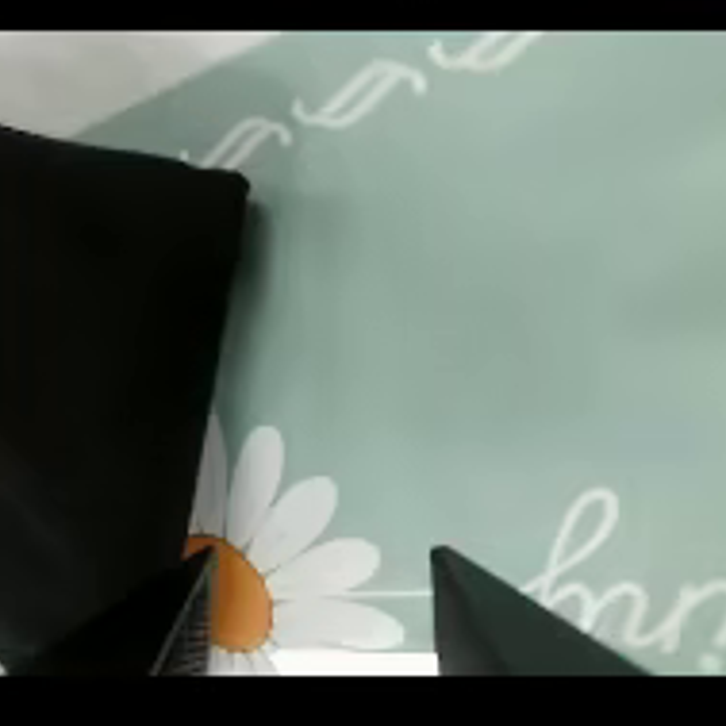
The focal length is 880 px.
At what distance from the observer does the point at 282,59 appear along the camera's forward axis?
0.21 meters

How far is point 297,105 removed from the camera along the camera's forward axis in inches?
8.12

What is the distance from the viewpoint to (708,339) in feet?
0.56

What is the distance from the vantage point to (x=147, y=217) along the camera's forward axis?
0.669 ft

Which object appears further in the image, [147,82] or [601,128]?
[147,82]

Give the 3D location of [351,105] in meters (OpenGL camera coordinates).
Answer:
(-0.003, 0.057, -0.199)

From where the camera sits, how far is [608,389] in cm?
18.4

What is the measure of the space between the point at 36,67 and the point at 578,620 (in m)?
0.20

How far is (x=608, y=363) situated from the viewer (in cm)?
18.3

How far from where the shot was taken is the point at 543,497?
0.20 meters

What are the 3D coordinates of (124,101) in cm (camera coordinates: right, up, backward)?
(-6.3, 6.9, -23.3)

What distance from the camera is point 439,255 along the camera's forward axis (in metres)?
0.20

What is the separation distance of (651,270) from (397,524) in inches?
3.46

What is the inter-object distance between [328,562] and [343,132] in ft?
0.37

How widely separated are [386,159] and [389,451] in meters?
0.07

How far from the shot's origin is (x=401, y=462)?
0.21 m

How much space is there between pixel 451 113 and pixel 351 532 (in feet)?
0.35

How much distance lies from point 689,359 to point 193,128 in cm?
13.0

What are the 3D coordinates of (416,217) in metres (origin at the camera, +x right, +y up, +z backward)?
(0.012, 0.032, -0.197)
